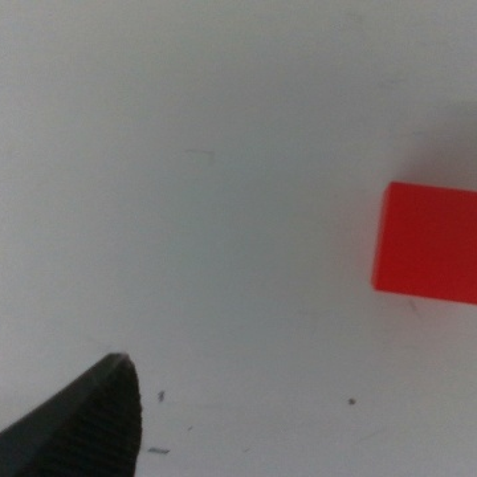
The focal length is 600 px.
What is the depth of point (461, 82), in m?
0.31
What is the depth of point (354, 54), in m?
0.32
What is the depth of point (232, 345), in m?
0.32
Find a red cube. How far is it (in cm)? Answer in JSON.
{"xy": [439, 225], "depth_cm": 26.2}
